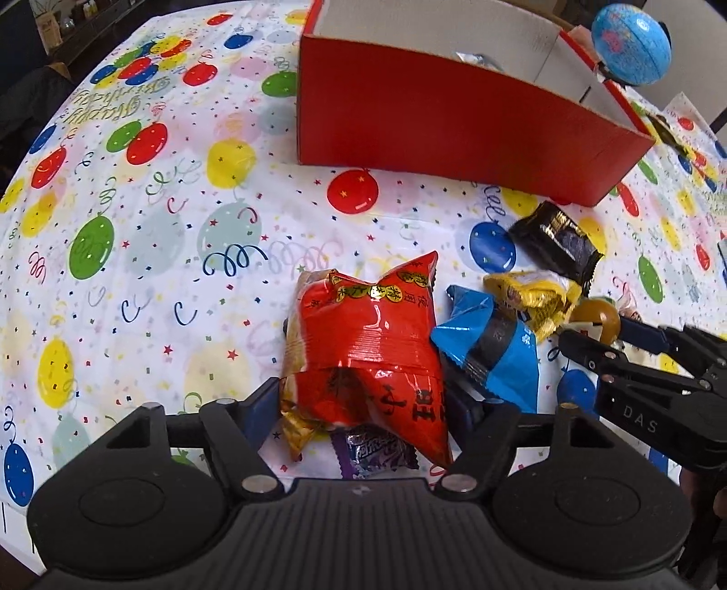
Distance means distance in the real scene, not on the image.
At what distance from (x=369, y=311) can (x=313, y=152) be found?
0.493 ft

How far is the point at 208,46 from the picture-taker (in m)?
0.30

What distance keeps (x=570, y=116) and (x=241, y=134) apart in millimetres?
246

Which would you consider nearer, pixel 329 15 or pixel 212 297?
pixel 212 297

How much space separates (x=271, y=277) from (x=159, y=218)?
0.10 metres

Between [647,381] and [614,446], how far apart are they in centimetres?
10.3

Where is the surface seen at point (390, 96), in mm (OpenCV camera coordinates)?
(18, -123, 176)

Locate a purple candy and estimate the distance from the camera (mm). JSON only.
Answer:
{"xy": [373, 456], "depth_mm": 164}

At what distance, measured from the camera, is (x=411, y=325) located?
0.424 ft

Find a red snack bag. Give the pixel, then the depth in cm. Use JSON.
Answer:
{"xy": [368, 350], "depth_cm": 12.0}

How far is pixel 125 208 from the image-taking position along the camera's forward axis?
0.20 meters

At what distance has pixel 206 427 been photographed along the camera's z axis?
82 mm

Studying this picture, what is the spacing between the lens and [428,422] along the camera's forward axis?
4.62 inches

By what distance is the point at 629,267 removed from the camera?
251 mm

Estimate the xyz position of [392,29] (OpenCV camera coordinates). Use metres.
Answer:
(0.035, -0.301, 0.284)

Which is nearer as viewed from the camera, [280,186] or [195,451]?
[195,451]

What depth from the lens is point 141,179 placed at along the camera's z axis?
8.48 inches

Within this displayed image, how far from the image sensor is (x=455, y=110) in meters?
0.18

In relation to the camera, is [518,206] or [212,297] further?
[518,206]
